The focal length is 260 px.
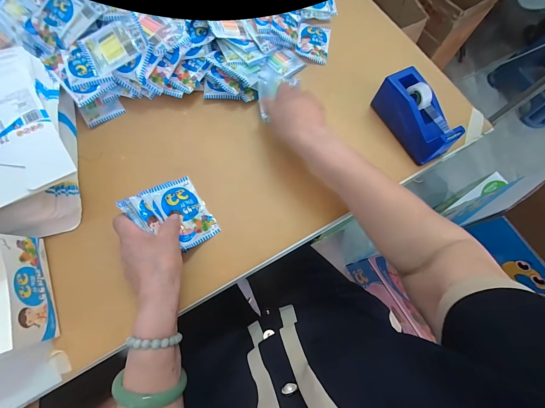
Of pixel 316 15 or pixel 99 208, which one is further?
pixel 316 15

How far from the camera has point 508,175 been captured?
44.98 inches

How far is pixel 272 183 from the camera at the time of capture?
44.6 cm

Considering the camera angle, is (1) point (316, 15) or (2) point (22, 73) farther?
(1) point (316, 15)

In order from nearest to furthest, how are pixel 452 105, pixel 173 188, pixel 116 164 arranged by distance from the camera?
pixel 173 188
pixel 116 164
pixel 452 105

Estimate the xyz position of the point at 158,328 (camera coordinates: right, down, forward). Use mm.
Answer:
(-125, 136, 281)

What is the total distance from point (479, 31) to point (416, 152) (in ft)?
5.58

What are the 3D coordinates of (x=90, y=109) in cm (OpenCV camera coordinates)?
(-32.0, -16.6, 45.1)

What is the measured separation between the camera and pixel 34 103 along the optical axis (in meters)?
0.34

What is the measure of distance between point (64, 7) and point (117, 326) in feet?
1.64

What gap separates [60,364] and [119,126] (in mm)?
367

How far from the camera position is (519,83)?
4.057 feet

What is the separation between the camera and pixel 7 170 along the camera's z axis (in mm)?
319

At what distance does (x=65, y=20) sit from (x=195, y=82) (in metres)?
0.21

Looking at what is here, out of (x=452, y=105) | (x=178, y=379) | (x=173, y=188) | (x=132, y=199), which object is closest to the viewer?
(x=178, y=379)

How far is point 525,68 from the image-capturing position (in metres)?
1.19

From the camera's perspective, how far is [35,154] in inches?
12.94

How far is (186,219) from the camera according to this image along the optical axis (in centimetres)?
38.2

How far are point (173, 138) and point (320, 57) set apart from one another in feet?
1.08

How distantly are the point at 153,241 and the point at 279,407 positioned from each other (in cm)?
22.8

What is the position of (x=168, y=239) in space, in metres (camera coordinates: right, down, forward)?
(-0.133, 0.045, 0.330)

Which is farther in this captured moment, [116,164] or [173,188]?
[116,164]

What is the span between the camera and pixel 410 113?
420mm
